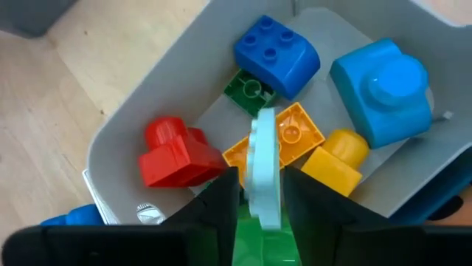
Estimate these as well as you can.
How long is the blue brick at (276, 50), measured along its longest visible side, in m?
0.050m
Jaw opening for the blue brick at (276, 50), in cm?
3.5cm
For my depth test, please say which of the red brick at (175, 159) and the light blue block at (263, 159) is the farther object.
the red brick
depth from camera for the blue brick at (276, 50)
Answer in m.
0.144m
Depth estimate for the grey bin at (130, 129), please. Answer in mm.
140mm
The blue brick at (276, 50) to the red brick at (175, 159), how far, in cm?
8.8cm
